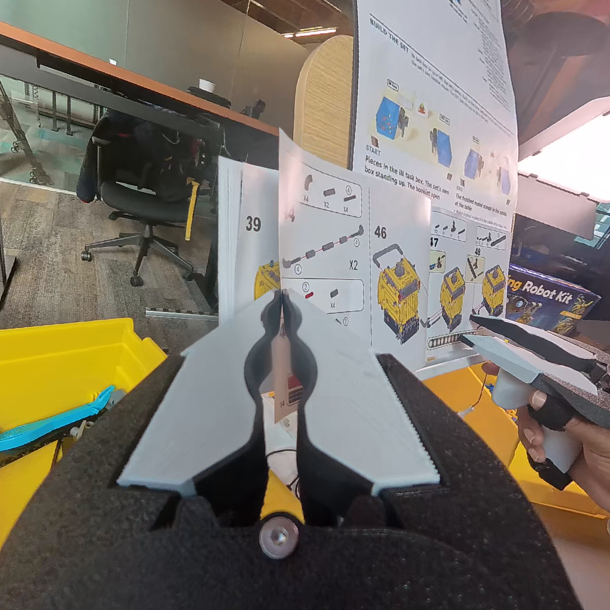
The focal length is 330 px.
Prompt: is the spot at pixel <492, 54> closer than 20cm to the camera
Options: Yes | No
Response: No

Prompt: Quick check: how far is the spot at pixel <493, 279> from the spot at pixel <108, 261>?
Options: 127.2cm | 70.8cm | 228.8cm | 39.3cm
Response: 228.8cm

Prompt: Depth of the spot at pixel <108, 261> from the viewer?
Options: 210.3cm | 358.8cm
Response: 210.3cm

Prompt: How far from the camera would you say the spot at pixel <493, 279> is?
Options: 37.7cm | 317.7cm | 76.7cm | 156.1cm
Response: 37.7cm

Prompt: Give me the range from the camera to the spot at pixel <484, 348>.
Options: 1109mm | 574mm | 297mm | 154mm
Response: 297mm

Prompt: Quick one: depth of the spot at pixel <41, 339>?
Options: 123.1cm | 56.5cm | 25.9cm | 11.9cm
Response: 25.9cm

